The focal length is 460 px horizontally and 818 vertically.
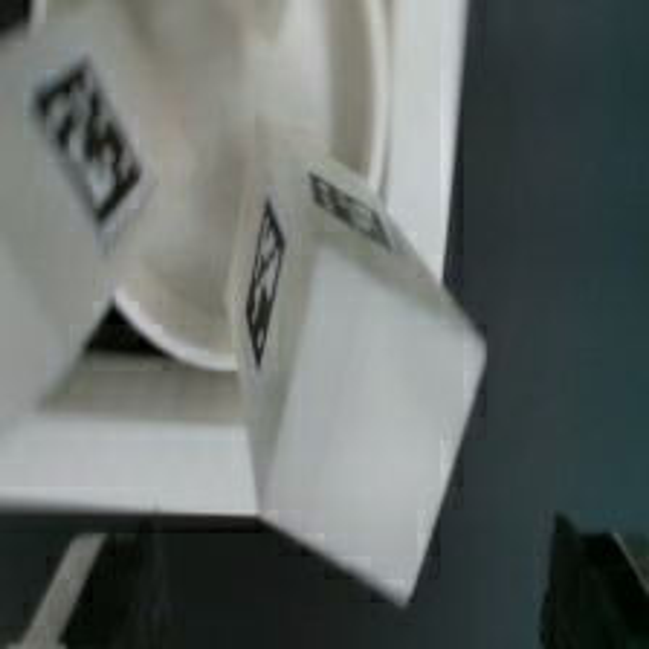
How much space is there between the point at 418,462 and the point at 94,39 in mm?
96

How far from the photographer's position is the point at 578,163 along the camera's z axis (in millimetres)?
181

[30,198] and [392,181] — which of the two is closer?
[30,198]

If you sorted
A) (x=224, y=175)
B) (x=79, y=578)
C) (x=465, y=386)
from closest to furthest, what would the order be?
1. (x=79, y=578)
2. (x=465, y=386)
3. (x=224, y=175)

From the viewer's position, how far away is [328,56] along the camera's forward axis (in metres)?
0.153

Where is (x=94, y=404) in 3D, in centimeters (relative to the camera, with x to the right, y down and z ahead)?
(-8.1, 1.7, 15.9)

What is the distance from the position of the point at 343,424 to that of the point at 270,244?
3.6cm

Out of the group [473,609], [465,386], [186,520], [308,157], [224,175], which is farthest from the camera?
[473,609]

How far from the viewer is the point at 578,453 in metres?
0.209

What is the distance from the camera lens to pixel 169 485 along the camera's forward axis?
6.36 inches

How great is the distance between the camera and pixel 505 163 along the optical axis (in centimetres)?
17.8

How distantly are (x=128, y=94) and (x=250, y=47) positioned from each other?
47mm

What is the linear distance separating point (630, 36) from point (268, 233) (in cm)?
14.9

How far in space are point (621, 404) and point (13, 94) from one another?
0.230 m

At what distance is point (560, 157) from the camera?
18.0 cm

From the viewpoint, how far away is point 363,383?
90mm

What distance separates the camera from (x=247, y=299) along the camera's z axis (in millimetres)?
126

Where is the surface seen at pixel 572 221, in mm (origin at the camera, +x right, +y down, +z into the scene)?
(98, -22, 186)

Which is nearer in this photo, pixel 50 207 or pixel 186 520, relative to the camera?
pixel 50 207

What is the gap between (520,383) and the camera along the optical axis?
0.199 m

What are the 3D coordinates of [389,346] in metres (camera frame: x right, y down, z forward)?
(0.012, 0.003, 0.089)

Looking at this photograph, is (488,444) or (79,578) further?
(488,444)

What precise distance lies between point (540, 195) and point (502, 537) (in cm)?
9.1
